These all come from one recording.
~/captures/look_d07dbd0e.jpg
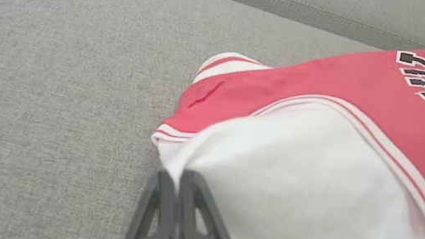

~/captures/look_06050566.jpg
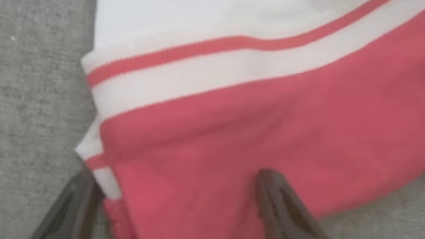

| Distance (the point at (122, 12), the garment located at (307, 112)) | 6.0 centimeters. |
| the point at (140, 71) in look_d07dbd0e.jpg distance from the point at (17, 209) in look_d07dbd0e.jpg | 12.4 centimeters. |
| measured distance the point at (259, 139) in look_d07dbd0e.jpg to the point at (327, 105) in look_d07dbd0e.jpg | 4.4 centimeters. |
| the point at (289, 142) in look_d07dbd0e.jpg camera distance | 14.0 centimeters. |
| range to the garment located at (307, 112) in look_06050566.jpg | 11.8 centimeters. |
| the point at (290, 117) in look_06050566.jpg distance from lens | 11.6 centimeters. |
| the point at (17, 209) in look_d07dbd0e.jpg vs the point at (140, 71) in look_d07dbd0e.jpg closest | The point at (17, 209) in look_d07dbd0e.jpg. |
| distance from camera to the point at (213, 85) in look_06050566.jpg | 10.4 centimeters. |
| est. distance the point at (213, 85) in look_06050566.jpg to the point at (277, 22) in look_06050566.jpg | 4.0 centimeters. |
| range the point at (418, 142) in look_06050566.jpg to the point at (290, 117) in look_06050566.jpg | 4.6 centimeters. |
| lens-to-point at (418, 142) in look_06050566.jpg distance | 13.2 centimeters. |
